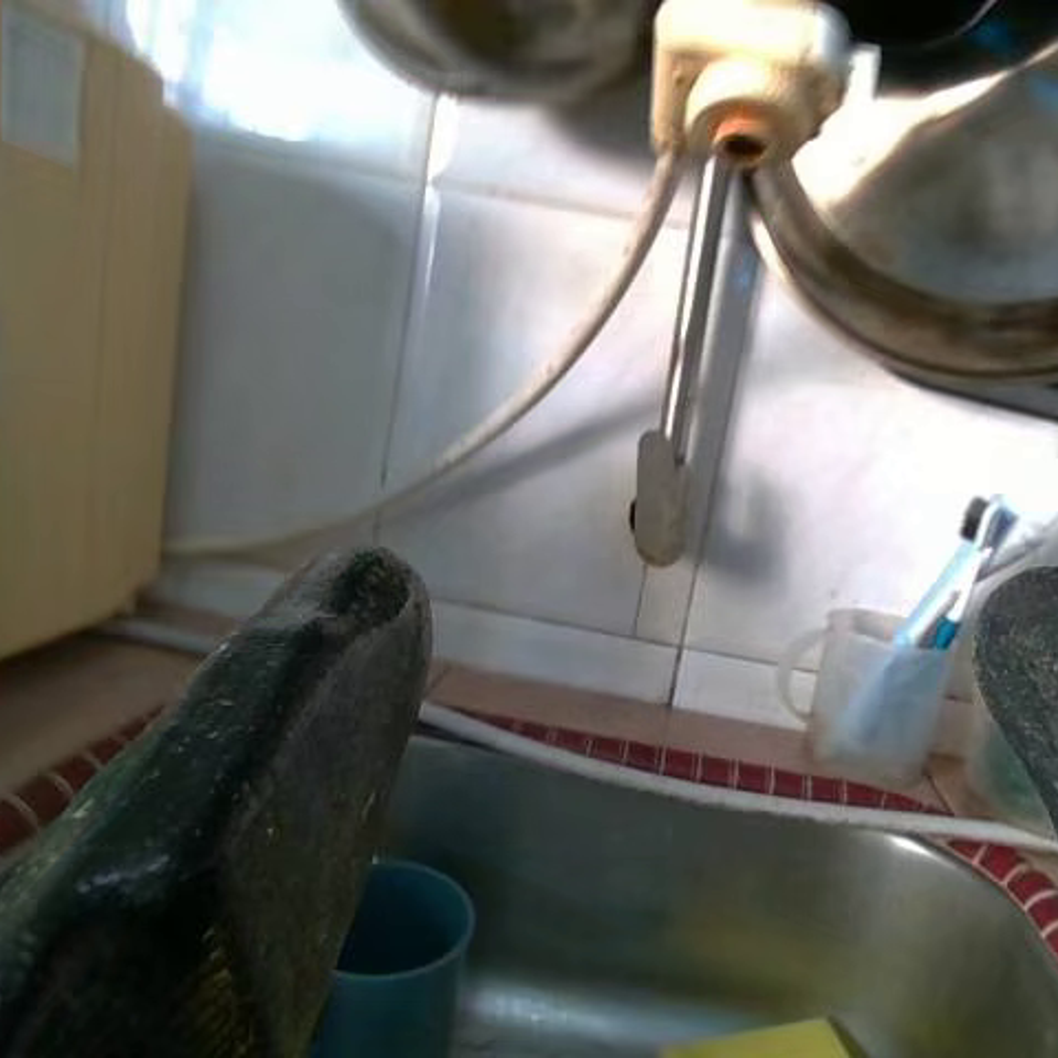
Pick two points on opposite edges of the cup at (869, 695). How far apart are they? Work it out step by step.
Physical span ~ 9.9 cm
Endpoints: (786, 654), (936, 729)
Span in pixels = sqrt((936 - 786)**2 + (729 - 654)**2) = 168 px
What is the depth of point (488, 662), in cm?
53.9
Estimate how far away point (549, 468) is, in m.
0.52
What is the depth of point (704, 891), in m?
0.46
